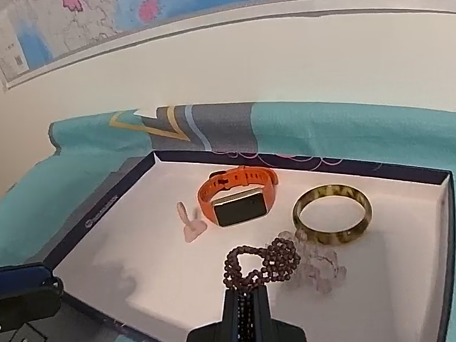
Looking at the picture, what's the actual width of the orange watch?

That'd be about 65 mm.

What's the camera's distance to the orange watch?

Depth: 273 mm.

